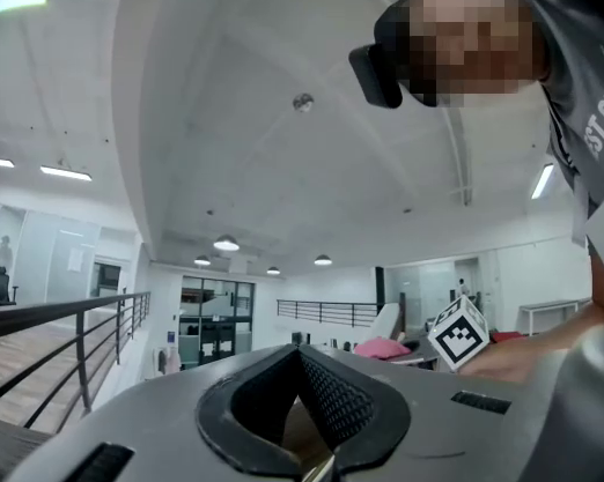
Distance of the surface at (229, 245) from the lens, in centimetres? 368
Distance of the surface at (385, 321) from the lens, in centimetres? 390
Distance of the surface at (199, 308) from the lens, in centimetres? 670
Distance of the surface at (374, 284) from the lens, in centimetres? 588
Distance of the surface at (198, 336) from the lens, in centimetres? 626
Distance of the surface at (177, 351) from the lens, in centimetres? 517
